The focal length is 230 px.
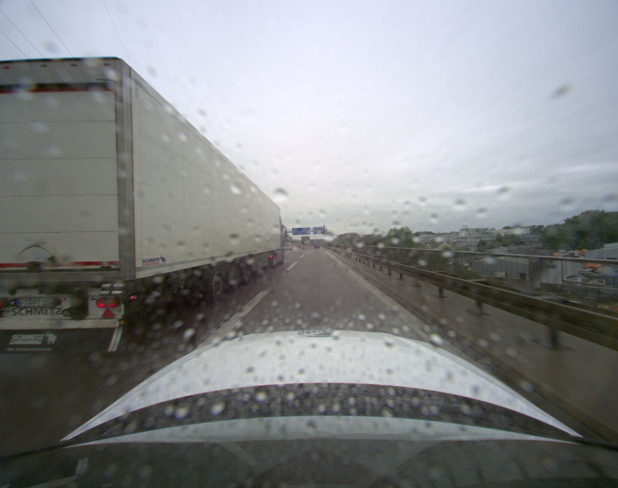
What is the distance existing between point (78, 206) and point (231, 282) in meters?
4.84

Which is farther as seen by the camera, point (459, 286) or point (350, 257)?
point (350, 257)

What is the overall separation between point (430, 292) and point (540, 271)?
2.20 m

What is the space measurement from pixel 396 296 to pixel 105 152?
623cm

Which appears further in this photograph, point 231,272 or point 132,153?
point 231,272

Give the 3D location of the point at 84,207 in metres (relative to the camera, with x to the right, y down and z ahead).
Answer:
(-2.41, -0.37, 2.43)

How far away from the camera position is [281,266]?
14.6 metres

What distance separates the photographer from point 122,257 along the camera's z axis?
9.31ft

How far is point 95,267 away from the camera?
2597mm

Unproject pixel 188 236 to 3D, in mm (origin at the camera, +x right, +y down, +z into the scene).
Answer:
(-2425, -125, 4489)

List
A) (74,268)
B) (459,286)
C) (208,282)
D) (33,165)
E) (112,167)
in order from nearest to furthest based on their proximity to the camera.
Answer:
(33,165), (74,268), (112,167), (459,286), (208,282)

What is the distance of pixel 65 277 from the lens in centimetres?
230

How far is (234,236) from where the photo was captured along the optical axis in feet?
23.2

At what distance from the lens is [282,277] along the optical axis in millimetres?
9796

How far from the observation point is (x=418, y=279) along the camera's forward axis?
7.04m

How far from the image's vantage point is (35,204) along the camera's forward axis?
2072 millimetres

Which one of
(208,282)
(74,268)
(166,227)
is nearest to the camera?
(74,268)

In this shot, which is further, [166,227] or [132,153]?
[166,227]

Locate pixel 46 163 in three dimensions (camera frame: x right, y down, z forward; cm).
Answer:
(-245, -72, 213)

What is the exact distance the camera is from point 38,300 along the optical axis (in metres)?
2.01

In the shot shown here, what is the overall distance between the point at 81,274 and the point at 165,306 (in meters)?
1.44

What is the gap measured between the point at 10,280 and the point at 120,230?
3.50 ft

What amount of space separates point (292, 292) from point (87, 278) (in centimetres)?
487
